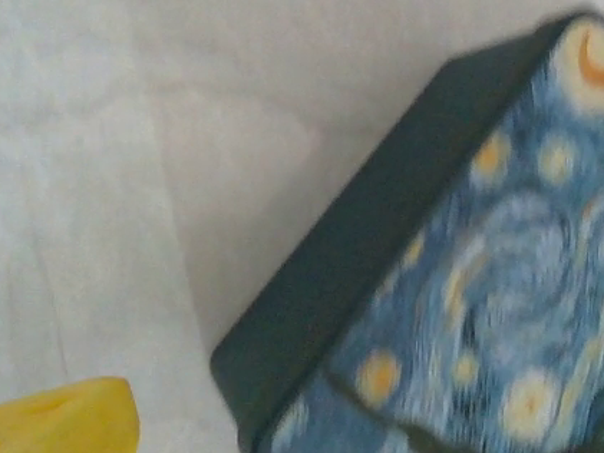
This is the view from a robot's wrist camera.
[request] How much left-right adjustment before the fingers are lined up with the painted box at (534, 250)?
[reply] 4.6 cm to the right
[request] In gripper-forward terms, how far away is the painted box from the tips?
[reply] 7.9 cm
